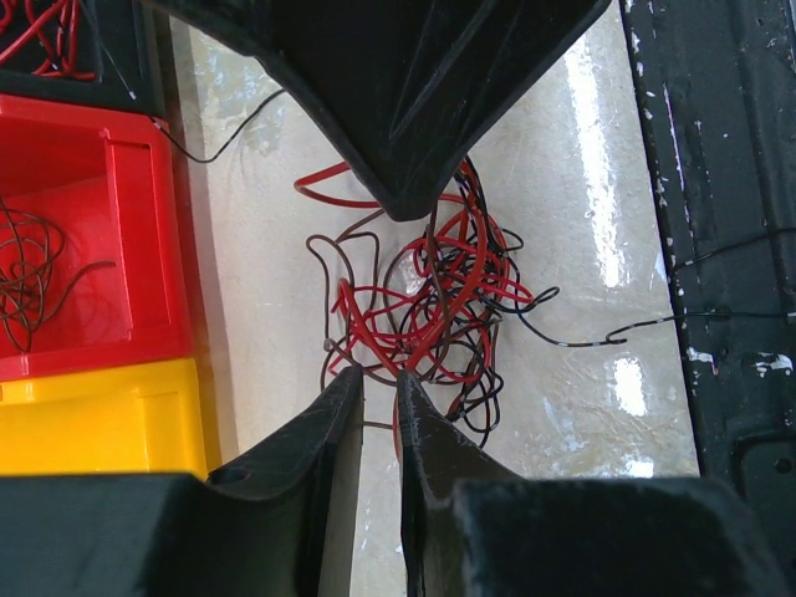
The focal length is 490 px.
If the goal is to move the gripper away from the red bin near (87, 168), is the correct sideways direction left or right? Right
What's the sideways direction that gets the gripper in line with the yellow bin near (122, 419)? Left
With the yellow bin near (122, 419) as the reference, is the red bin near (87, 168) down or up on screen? Up
